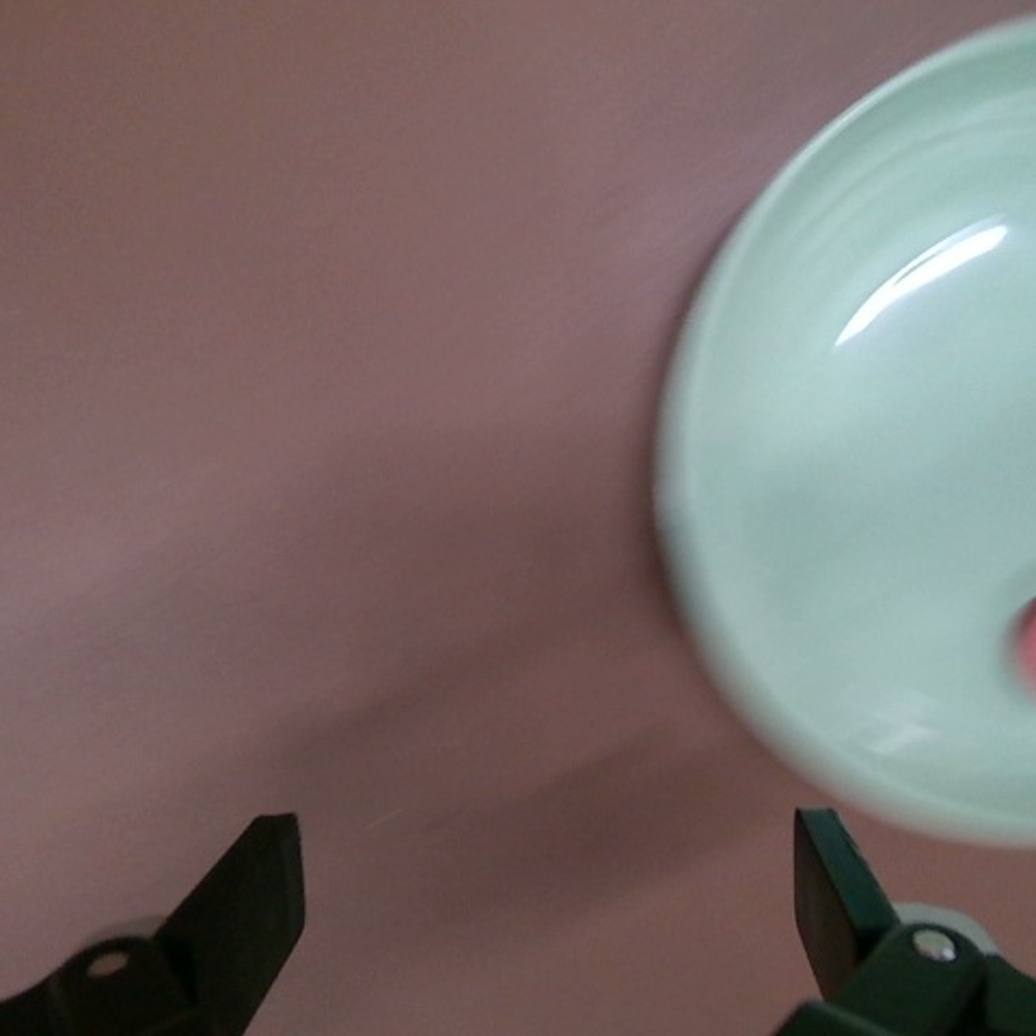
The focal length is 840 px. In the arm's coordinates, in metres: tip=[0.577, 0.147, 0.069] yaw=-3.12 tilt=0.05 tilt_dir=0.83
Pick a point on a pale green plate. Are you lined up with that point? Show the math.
Pale green plate: pixel (946, 432)
Spot straight below the gripper: (570, 697)
Gap right in the image ≈ 0.101 m
Gap up in the image ≈ 0.073 m
Image right, in the arm's axes = (cos(yaw), sin(yaw)) = (cos(-3.12), sin(-3.12)) = (-1.000, -0.022)
Image up, in the arm's axes = (-sin(yaw), cos(yaw)) = (0.022, -1.000)
Move = gap right · image right + gap up · image up = 0.101 · (-1.000, -0.022) + 0.073 · (0.022, -1.000) = (-0.099, -0.075) m
Goal = tip + move = (0.577, 0.147) + (-0.099, -0.075) = (0.478, 0.072) m
Length of the move = √((-0.099)² + (-0.075)²) = 0.124 m
Lined up (within 0.02 m)? 0.124 ≥ 0.02, so no
